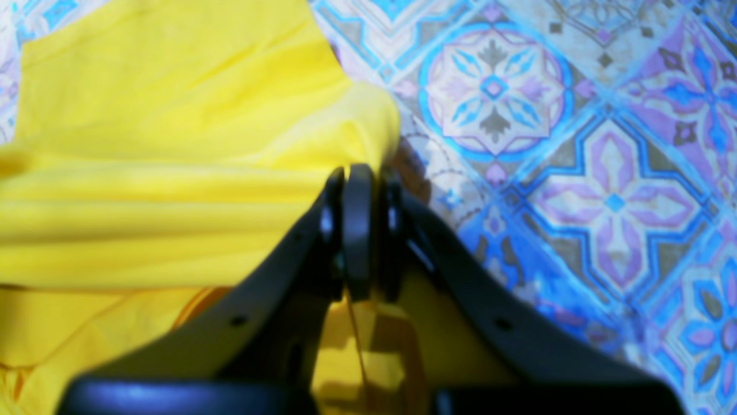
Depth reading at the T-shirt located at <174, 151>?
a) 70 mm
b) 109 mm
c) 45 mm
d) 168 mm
d
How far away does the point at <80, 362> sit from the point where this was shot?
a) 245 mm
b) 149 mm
b
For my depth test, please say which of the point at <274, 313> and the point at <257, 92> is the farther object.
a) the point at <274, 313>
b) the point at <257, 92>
b
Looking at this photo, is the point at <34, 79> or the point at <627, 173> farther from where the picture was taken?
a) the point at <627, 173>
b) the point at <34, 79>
b
